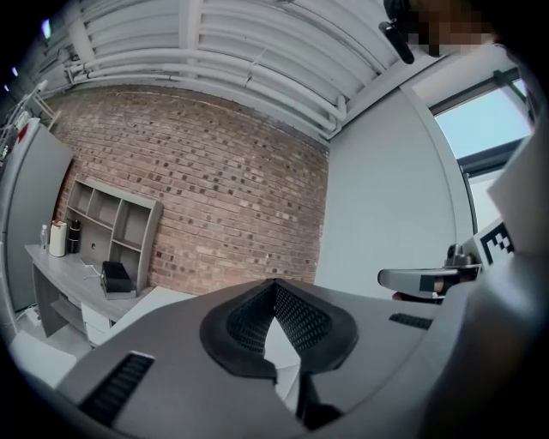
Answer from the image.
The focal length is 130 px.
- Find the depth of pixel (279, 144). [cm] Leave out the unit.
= 116.6
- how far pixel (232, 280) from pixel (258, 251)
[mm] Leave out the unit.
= 295
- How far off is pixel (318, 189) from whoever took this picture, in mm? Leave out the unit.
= 1289
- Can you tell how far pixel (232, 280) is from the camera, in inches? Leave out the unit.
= 34.4
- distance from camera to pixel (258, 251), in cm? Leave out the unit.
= 97.9
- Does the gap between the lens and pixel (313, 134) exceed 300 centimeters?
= no
